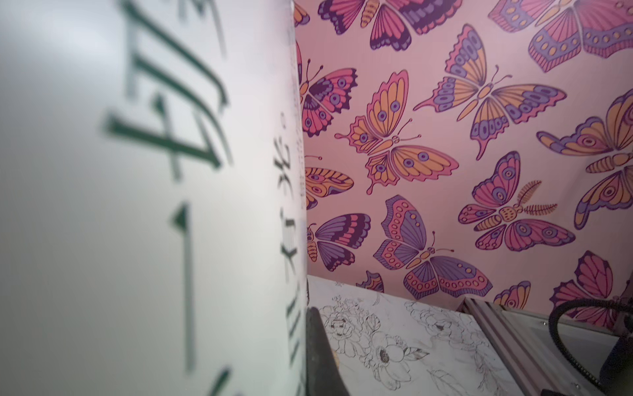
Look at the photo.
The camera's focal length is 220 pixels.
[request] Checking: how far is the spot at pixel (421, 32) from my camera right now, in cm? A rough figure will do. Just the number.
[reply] 45
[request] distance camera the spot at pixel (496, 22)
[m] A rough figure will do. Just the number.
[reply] 0.42
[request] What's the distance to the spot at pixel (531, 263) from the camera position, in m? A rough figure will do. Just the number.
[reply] 0.48
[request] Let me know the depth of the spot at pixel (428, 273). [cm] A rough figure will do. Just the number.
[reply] 54
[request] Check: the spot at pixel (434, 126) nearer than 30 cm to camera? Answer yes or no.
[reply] No.
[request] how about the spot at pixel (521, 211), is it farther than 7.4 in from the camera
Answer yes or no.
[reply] Yes.
